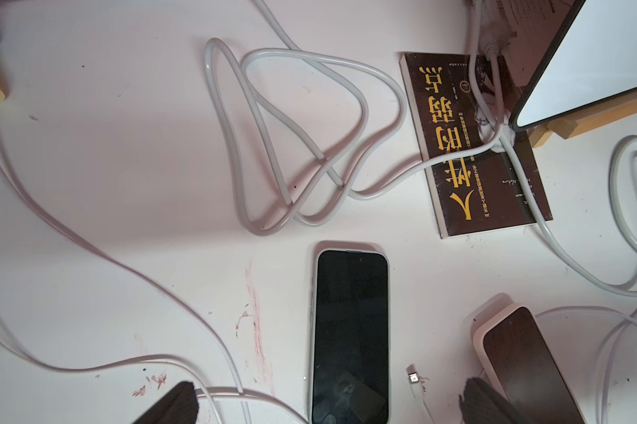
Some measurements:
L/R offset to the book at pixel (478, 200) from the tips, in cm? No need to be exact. 16 right
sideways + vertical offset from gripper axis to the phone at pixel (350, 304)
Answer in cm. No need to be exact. 2 right, 8 down
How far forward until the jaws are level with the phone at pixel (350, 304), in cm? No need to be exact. 14
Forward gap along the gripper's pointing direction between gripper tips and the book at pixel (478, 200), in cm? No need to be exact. 23
